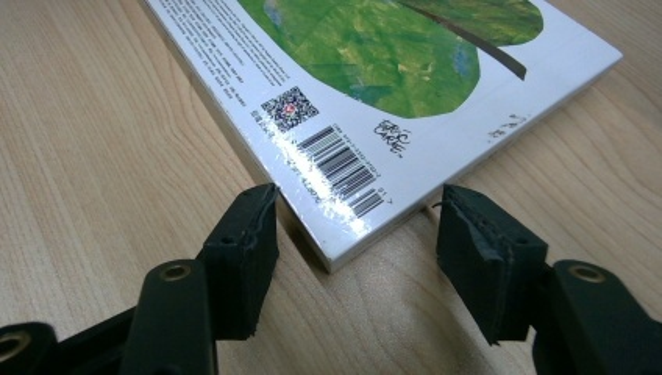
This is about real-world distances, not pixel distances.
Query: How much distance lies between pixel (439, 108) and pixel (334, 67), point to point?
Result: It's about 36 millimetres.
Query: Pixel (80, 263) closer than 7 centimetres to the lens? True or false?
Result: false
